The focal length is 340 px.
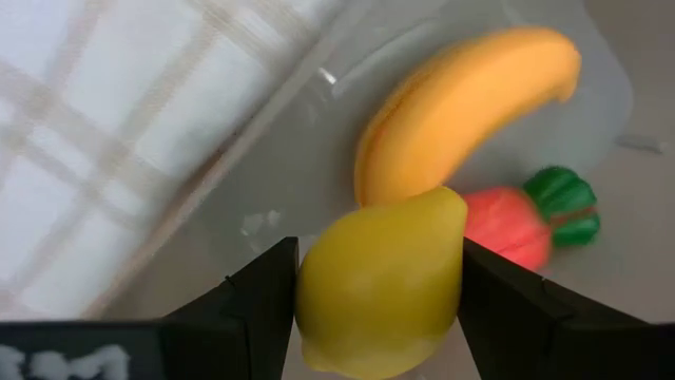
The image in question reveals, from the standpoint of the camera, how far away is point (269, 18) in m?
0.099

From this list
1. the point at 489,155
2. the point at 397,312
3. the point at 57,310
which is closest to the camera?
the point at 397,312

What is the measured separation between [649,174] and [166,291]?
222mm

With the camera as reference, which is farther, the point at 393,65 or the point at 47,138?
the point at 393,65

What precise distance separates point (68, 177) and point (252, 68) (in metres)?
0.063

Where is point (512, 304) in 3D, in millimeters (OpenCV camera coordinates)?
(36, 23, 70)

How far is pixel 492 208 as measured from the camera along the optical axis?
12.6 centimetres

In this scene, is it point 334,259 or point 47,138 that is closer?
point 334,259

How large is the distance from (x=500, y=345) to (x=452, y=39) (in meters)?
0.105

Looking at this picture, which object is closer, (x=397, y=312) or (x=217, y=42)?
(x=397, y=312)

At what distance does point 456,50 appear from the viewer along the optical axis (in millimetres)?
114

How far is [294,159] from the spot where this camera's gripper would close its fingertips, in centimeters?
4.6

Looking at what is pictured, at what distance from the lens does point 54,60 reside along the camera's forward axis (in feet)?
0.299

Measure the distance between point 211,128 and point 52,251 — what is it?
0.064 m

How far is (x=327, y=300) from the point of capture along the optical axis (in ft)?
0.236

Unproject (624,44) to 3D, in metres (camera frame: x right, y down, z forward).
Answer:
(0.119, -0.062, 0.142)

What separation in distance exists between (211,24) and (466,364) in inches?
6.17

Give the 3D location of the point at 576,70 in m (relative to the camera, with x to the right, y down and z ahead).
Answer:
(0.080, -0.042, 0.115)

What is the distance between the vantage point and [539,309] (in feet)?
0.204

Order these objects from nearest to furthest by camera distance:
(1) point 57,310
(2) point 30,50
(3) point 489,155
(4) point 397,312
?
1. (4) point 397,312
2. (2) point 30,50
3. (1) point 57,310
4. (3) point 489,155

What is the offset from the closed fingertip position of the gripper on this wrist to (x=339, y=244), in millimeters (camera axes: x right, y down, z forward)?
(-11, -7, -31)

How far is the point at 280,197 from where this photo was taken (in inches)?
5.22

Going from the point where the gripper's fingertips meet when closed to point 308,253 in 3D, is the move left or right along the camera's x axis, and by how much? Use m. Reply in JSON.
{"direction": "left", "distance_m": 0.018}

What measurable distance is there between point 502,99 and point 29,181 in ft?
0.475

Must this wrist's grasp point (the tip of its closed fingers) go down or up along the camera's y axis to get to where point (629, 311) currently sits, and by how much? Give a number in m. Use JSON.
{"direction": "down", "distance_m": 0.021}

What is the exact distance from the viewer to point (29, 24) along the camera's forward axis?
0.088m

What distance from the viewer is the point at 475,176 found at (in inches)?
5.72
